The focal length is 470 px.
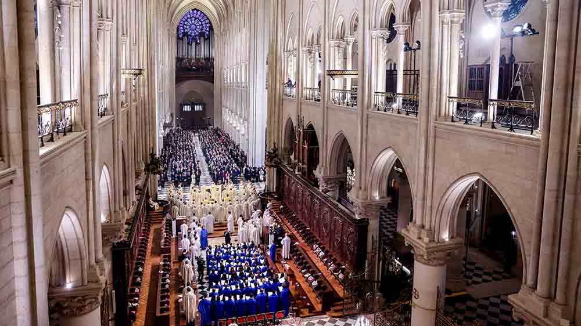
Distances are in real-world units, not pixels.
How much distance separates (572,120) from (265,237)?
14.9m

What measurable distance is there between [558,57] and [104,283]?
8.75 metres

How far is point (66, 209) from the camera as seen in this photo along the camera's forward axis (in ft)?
24.2

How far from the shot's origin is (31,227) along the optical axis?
213 inches

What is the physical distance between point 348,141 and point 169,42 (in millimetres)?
42818

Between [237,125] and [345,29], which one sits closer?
[345,29]

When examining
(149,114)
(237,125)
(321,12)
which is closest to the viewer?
(321,12)

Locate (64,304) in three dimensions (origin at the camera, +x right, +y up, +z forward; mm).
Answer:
(-3836, -2414, 7938)

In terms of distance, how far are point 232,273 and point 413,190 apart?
666 centimetres

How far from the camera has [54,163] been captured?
257 inches

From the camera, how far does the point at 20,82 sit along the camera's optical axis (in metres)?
5.31

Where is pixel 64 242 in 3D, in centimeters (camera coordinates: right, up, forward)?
(-393, -138, 810)

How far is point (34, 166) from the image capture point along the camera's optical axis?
17.9 feet

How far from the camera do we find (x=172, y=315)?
1355 centimetres

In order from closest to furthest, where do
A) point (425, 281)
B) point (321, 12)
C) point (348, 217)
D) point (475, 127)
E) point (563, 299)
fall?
1. point (563, 299)
2. point (475, 127)
3. point (425, 281)
4. point (348, 217)
5. point (321, 12)

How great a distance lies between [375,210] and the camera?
608 inches

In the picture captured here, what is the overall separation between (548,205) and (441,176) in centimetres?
343

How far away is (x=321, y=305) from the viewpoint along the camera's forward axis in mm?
14250

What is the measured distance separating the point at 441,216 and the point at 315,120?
32.6 feet

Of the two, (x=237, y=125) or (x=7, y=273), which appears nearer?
(x=7, y=273)

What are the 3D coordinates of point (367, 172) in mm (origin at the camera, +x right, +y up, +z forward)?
(2507, -312, 15211)

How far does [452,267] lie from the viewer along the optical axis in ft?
49.9

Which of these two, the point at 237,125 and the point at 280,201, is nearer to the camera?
the point at 280,201
